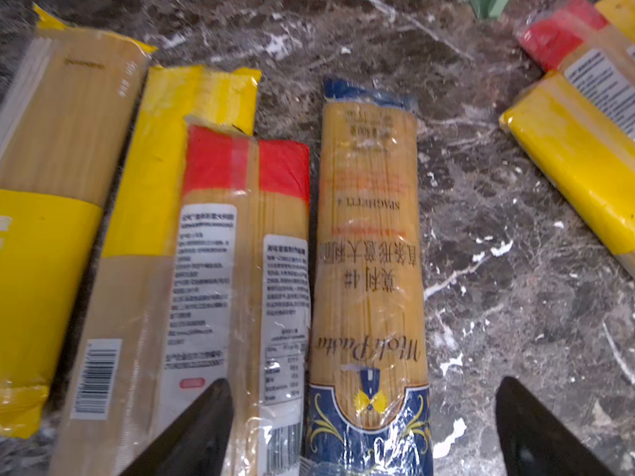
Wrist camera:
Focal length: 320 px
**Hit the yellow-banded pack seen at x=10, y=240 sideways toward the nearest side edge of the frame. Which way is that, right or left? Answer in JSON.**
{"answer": "left"}

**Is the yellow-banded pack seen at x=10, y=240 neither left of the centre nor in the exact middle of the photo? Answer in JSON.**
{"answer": "no"}

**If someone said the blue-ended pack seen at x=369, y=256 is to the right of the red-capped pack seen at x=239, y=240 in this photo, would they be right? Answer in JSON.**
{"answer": "yes"}

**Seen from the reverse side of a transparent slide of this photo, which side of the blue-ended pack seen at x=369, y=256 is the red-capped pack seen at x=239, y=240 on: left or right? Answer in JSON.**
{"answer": "right"}

